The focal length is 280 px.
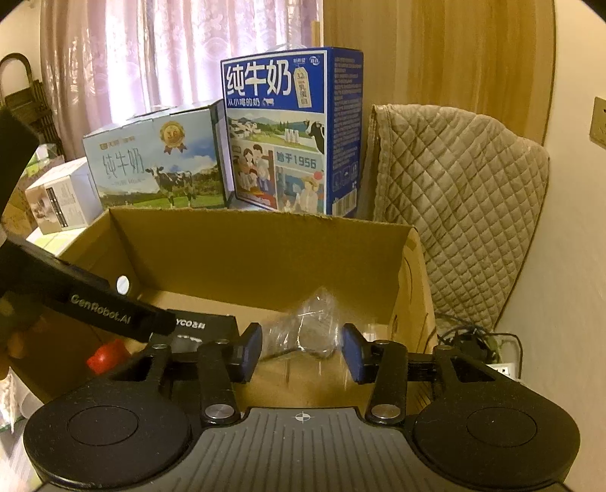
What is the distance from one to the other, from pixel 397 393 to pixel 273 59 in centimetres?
42.7

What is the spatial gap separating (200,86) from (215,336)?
1.379 metres

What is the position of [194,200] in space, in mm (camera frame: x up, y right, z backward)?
(114, -199, -490)

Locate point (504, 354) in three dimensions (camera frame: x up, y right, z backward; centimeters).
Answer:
(-23.9, 52.7, -57.7)

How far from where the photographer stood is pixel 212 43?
1.014m

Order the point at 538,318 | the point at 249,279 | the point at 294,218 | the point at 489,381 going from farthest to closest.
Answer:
the point at 538,318 → the point at 249,279 → the point at 294,218 → the point at 489,381

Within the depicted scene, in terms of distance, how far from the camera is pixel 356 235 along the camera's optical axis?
0.239 metres

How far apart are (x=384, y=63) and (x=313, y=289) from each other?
42.1 cm

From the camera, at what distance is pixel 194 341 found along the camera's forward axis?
0.240m

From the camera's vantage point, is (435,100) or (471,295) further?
(471,295)

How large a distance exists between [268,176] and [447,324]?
0.558 meters

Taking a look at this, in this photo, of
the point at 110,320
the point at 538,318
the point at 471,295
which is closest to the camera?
the point at 110,320

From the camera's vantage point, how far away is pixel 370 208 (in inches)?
20.52

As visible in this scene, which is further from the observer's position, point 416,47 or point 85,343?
point 416,47

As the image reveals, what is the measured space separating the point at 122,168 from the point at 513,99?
0.785m

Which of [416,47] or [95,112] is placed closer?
[416,47]

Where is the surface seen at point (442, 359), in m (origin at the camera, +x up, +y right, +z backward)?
(-0.031, 0.044, -0.078)

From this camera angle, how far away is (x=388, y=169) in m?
0.465

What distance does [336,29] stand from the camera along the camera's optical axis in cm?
36.8

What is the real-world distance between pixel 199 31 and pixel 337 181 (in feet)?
4.157

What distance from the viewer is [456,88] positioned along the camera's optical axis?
404mm

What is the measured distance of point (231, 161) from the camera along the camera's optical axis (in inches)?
19.90

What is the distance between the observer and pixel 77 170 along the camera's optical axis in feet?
1.486
